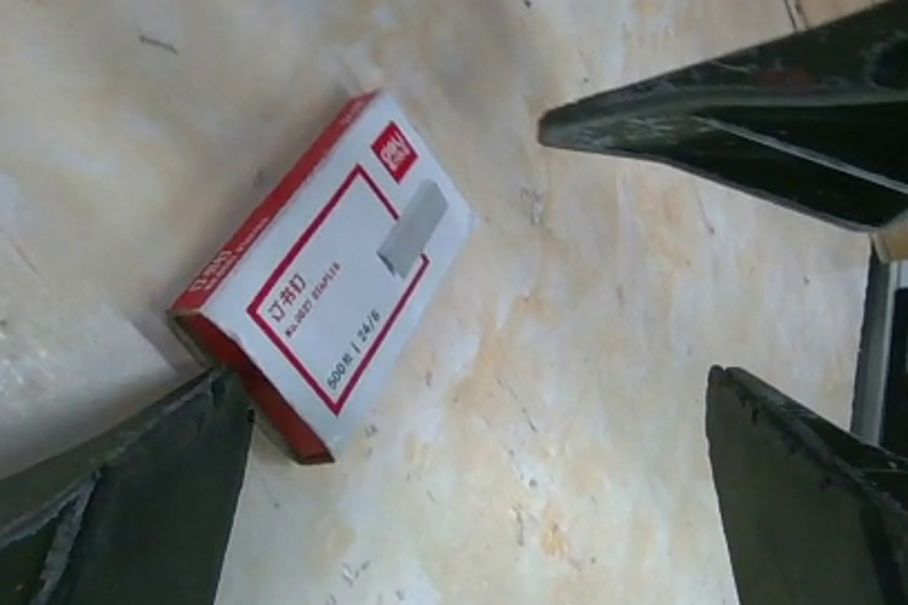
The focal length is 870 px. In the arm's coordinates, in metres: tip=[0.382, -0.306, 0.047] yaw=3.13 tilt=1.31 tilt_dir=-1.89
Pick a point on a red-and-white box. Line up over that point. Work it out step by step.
Red-and-white box: at (312, 299)
Going straight down, the gripper lands at: (378, 406)
Offset right in the picture ≈ -0.017 m
Offset up in the picture ≈ 0.017 m
Picture right, in the arm's axes = (cos(yaw), sin(yaw)) = (cos(3.13), sin(3.13)) = (-1.000, 0.012)
Picture up, in the arm's axes = (-sin(yaw), cos(yaw)) = (-0.012, -1.000)
Move = offset right × picture right + offset up × picture up = -0.017 × (-1.000, 0.012) + 0.017 × (-0.012, -1.000) = (0.017, -0.017) m
New position = tip + move = (0.382, -0.306) + (0.017, -0.017) = (0.399, -0.323) m
Distance to move = √(0.017² + (-0.017)²) = 0.024 m
Already lined up (within 0.02 m)? 0.024 ≥ 0.02, so no
